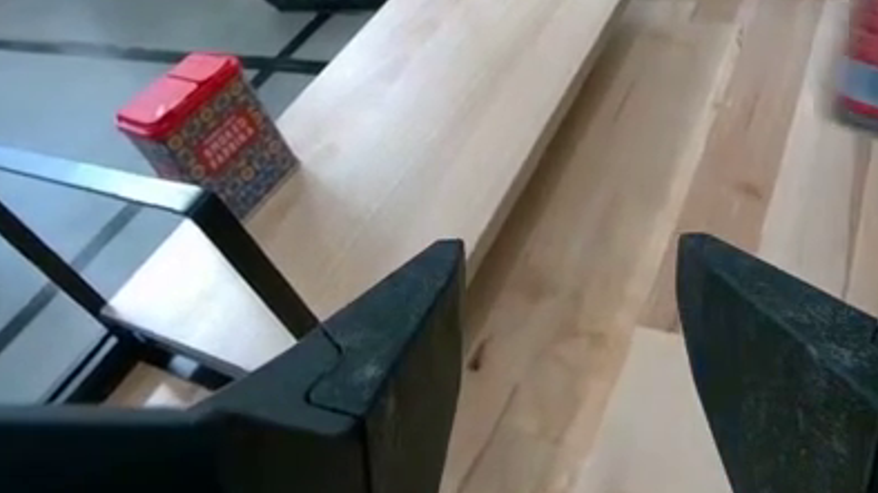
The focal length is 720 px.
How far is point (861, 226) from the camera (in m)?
0.356
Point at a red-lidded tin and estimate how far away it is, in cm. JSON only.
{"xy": [197, 126], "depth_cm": 38.5}
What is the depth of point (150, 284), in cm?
40.2
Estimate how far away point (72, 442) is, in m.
0.035
